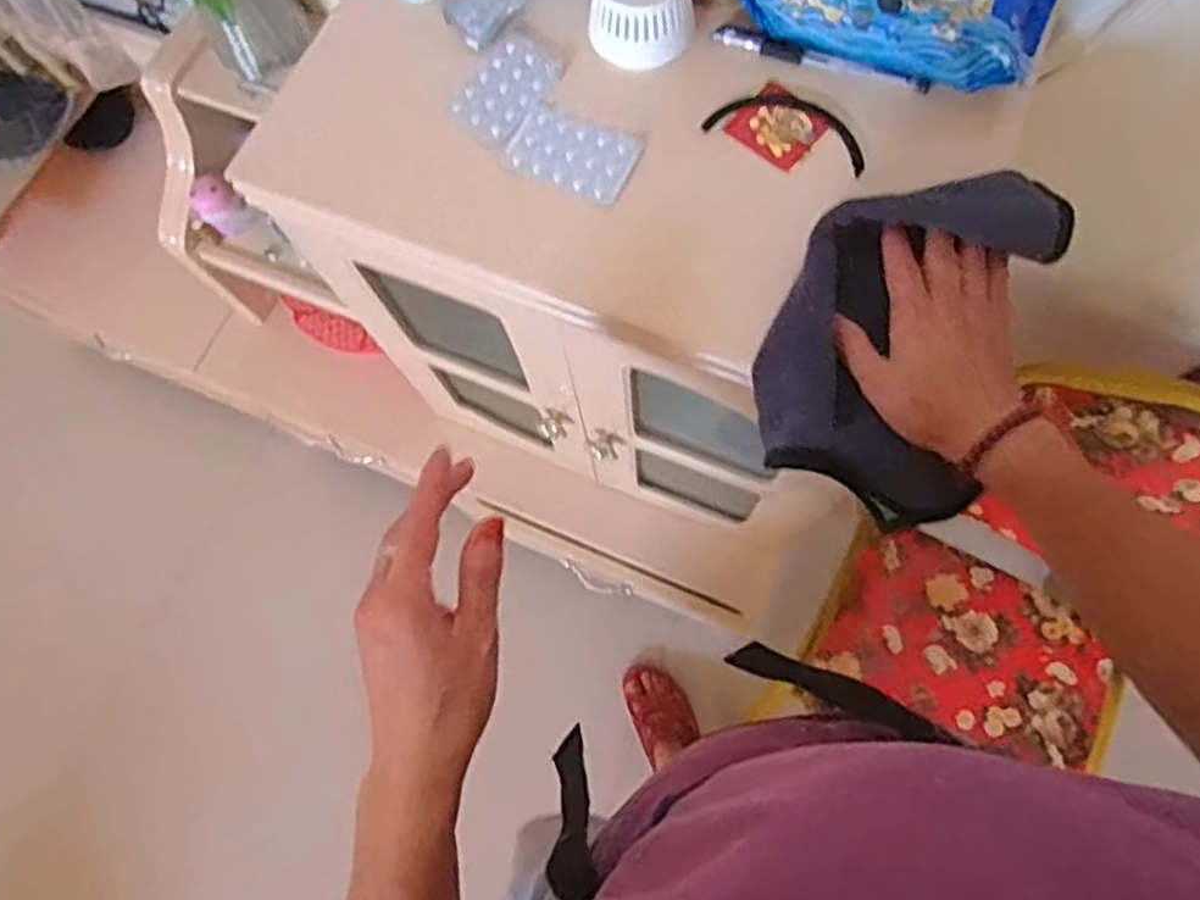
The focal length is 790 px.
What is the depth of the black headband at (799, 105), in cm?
54.1
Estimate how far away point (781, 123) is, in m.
0.54
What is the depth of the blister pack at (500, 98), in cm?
56.4
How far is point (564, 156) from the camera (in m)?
0.54
